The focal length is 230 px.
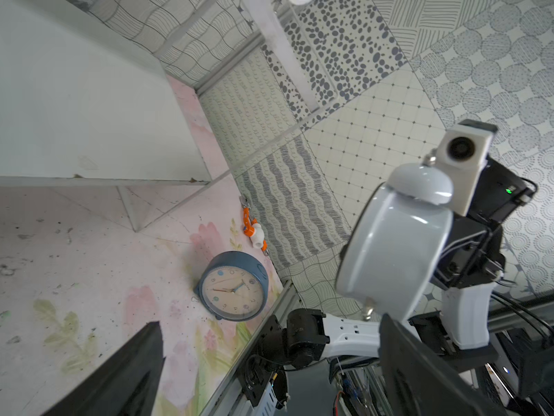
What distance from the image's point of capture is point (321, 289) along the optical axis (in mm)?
802

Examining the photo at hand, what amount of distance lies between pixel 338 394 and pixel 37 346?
0.759 m

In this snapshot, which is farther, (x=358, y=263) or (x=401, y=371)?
(x=358, y=263)

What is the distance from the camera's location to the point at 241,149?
850 mm

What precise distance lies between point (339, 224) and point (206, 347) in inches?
20.01

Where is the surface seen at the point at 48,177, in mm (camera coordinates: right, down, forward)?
(-153, -19, 153)

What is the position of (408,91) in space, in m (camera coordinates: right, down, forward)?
(0.367, -0.307, 0.653)

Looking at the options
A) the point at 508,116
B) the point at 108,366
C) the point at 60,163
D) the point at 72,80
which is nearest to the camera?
the point at 108,366

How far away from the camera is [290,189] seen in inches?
31.48

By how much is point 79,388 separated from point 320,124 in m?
0.766

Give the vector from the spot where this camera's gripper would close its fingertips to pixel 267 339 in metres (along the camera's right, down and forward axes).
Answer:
(-0.019, 0.210, 0.398)

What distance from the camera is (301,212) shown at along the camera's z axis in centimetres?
79.5

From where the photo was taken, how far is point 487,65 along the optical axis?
592 mm

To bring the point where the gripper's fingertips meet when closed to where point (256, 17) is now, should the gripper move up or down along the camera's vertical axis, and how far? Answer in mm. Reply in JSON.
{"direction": "up", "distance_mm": 141}

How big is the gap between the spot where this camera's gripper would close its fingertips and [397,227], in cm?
9.2

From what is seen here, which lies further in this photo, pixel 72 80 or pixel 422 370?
pixel 72 80

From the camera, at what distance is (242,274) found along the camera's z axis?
0.409m

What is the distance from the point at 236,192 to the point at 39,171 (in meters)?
0.602

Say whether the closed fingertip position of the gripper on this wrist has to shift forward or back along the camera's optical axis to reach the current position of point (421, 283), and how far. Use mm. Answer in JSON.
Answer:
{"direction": "forward", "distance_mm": 36}

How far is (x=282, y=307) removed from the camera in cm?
68.6

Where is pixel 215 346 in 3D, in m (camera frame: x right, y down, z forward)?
(-0.111, 0.231, 0.422)

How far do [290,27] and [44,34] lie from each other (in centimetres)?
72.9

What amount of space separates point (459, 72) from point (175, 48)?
78.5cm

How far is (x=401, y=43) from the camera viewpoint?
64.8cm

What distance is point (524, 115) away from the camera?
22.83 inches

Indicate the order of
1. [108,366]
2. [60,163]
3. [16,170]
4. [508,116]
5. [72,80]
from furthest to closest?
[508,116], [72,80], [60,163], [16,170], [108,366]

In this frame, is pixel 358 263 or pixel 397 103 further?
pixel 397 103
